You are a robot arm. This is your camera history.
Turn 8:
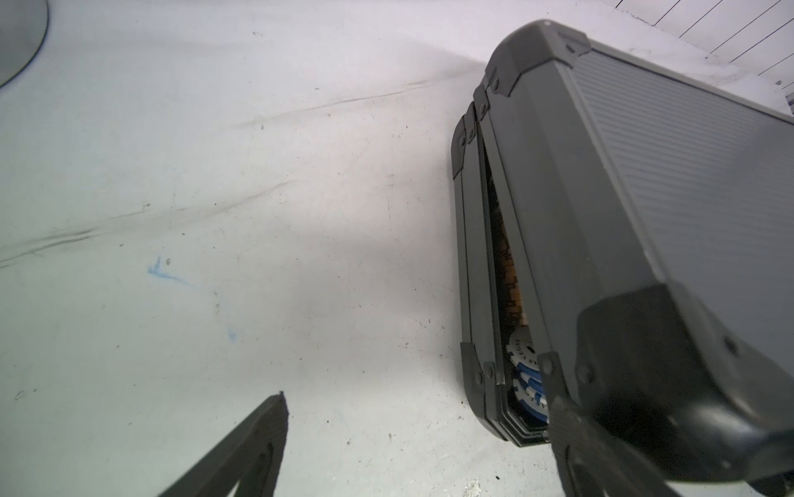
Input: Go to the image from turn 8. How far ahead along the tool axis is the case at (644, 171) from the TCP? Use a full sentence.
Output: Moving straight along its axis, the tool tip reaches the level of the case at (644, 171) after 68mm.
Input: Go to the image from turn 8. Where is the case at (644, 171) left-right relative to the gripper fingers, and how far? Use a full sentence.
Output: Measured left/right from the fingertips, the case at (644, 171) sits 110mm right.
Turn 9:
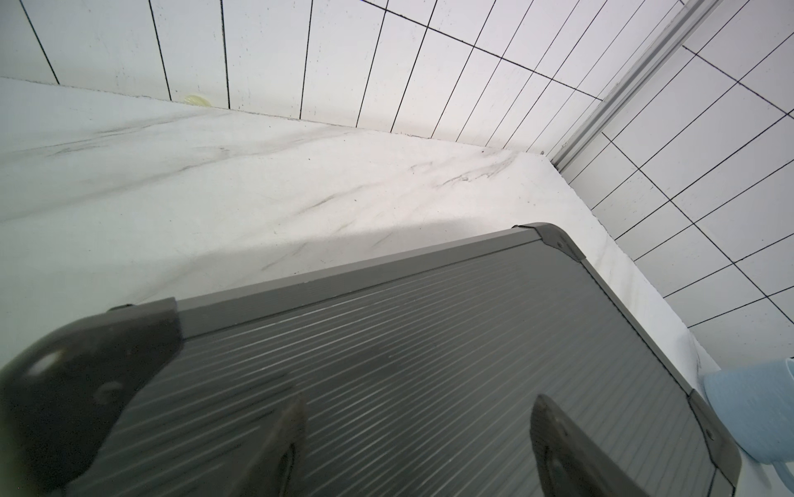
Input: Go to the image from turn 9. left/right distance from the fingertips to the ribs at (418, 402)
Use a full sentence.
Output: Measured sideways from the fingers, the position of the ribs at (418, 402) is 4mm right.
